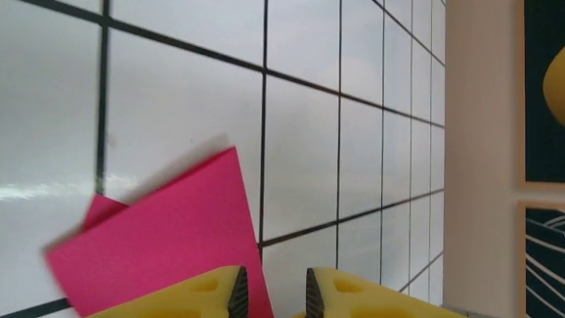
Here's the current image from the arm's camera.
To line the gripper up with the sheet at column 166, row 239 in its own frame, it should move 0.047 m to the left and 0.038 m down.
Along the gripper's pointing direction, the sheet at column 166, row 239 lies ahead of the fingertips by 0.061 m.
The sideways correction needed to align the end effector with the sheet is 0.047 m to the left.
